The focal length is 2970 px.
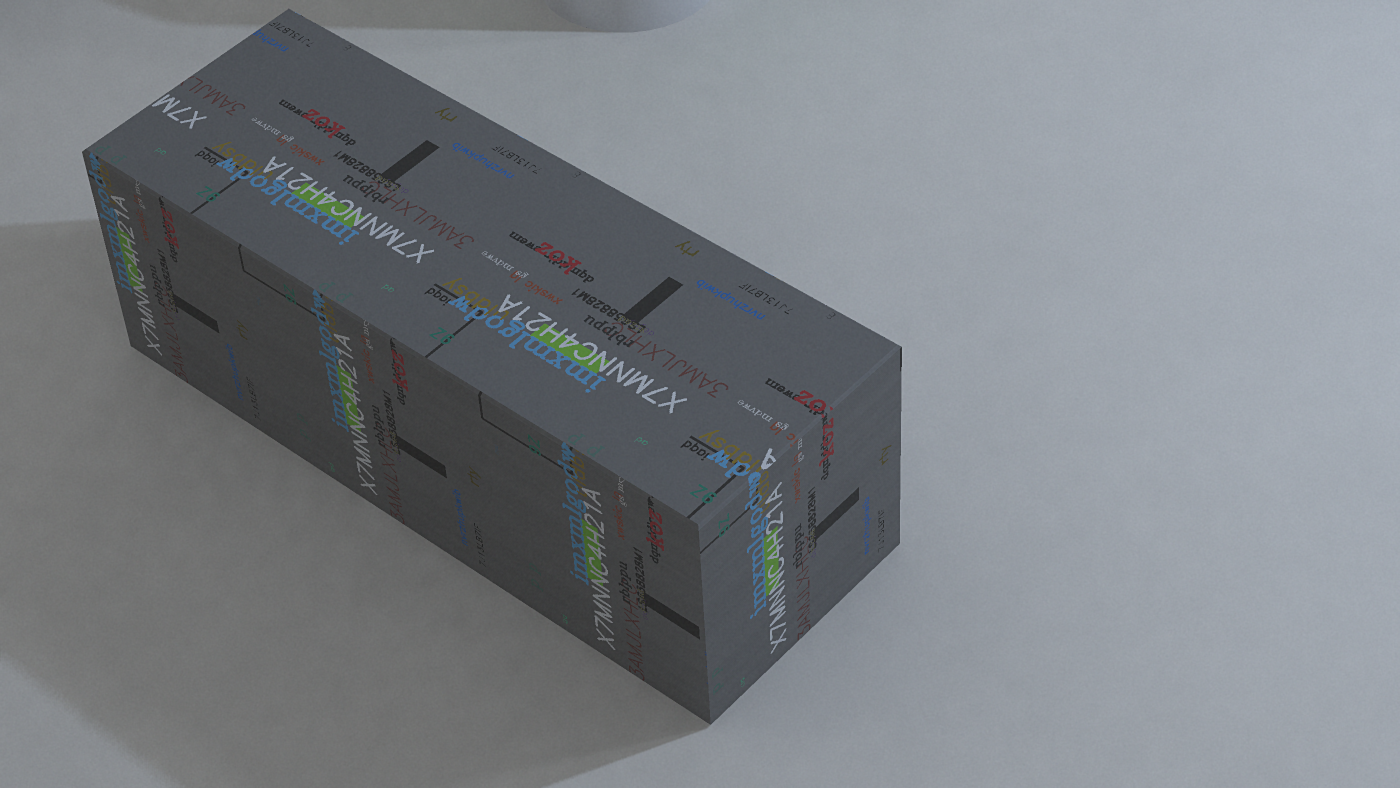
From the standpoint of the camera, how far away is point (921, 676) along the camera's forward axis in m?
0.72

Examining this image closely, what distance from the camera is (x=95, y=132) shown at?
87.8cm

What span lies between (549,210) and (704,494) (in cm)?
10.4

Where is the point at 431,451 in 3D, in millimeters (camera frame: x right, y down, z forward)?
(-66, 14, 729)

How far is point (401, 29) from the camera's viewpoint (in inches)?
35.66

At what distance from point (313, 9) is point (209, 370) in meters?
0.17

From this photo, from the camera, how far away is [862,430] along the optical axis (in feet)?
2.31

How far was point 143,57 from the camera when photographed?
2.958 feet

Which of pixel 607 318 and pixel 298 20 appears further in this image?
pixel 298 20

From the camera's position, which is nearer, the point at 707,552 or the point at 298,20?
the point at 707,552

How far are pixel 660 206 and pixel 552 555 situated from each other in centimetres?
15.9

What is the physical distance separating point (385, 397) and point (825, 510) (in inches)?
4.41

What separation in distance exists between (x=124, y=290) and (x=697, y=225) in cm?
16.1

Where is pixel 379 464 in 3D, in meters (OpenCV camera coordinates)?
(-0.081, 0.018, 0.753)

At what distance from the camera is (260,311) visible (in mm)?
747

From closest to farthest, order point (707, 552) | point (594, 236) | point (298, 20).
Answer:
1. point (707, 552)
2. point (594, 236)
3. point (298, 20)

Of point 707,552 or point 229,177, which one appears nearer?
point 707,552

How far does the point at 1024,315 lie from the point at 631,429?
0.16m

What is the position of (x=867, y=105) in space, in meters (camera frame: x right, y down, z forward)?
(0.049, -0.085, 0.872)

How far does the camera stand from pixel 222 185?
75.0 centimetres

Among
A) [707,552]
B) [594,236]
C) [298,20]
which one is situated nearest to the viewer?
[707,552]

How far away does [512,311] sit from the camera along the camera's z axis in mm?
714

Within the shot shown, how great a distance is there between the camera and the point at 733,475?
2.211 feet
